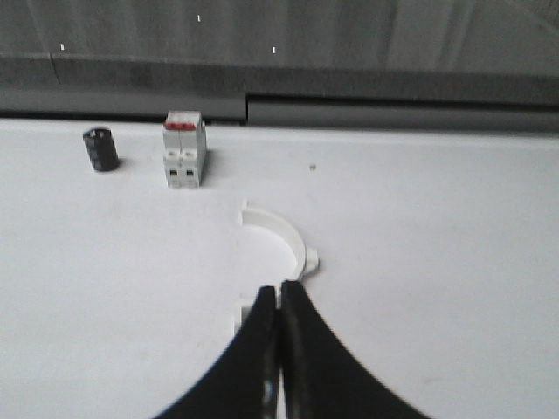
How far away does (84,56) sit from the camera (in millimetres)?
512

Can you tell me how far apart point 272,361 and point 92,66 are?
519 mm

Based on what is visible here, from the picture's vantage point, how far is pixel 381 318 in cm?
36.3

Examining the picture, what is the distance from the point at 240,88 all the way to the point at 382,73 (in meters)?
0.172

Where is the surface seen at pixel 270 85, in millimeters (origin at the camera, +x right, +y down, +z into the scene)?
(-8, -140, 529)

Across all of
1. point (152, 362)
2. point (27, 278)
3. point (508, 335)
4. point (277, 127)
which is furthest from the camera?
point (277, 127)

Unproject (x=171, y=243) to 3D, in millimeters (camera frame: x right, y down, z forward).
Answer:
(-102, 43, 420)

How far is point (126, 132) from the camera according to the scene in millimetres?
564

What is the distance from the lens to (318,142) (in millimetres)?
562

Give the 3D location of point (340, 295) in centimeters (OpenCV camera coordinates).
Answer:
(5.6, 8.5, 37.9)

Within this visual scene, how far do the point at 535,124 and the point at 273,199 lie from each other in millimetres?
388

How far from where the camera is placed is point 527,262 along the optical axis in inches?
16.39

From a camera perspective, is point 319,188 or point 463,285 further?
point 319,188

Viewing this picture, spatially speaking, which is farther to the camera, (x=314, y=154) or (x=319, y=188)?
(x=314, y=154)

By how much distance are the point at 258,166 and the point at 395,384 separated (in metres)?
0.288

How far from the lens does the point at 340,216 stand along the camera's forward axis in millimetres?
456

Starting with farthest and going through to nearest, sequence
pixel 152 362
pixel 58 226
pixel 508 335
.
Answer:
pixel 58 226 > pixel 508 335 > pixel 152 362

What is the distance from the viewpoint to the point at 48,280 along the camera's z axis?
381 millimetres

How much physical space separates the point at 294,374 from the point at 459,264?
0.376m

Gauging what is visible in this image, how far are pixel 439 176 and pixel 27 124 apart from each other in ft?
1.736

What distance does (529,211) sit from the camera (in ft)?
1.547

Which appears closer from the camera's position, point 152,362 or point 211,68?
point 152,362

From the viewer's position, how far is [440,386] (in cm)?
32.1
